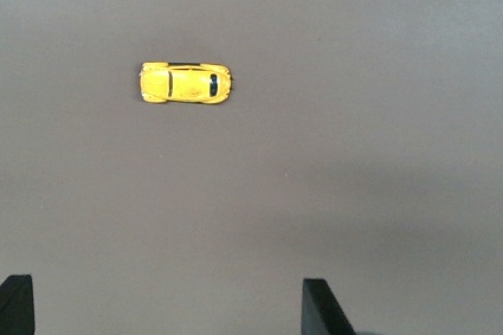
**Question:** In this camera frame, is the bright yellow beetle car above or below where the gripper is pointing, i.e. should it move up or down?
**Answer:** up

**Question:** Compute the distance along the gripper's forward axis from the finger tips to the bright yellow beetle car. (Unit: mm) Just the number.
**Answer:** 367

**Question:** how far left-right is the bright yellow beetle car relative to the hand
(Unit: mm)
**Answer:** right by 6

